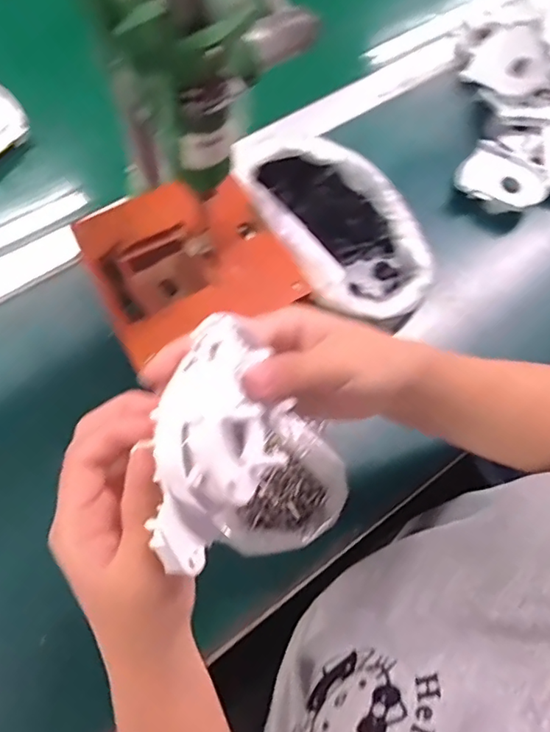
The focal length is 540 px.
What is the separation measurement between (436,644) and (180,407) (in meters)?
0.20

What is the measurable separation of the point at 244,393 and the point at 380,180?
343mm

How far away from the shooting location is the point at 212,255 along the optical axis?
0.44 m

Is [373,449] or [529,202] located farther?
[529,202]

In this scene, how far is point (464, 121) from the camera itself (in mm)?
589

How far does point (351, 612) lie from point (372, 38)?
1555 millimetres

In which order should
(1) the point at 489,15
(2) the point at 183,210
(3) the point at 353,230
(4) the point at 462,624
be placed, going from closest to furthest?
(4) the point at 462,624 → (2) the point at 183,210 → (3) the point at 353,230 → (1) the point at 489,15

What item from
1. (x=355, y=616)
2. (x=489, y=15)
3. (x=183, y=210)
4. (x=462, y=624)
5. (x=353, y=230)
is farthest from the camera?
(x=489, y=15)

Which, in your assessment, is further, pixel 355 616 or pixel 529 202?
pixel 529 202

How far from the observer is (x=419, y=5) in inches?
53.24

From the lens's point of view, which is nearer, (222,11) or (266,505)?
(222,11)

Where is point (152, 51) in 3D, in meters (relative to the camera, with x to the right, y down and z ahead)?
(-0.062, -0.158, 0.263)

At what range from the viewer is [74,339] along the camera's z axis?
480 millimetres

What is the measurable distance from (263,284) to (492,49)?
41.8cm

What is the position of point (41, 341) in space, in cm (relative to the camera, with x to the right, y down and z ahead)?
(-20.6, -2.2, 47.3)

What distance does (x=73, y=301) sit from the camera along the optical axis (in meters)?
0.48

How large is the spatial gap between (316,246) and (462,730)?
343 millimetres

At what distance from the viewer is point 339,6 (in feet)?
4.54

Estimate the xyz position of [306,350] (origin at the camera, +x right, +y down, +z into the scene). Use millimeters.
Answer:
(17, -9, 287)

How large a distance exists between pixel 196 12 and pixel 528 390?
303 mm

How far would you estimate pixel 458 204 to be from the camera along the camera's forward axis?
0.56 m

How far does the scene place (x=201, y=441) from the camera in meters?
0.22

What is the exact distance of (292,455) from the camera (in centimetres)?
40.1
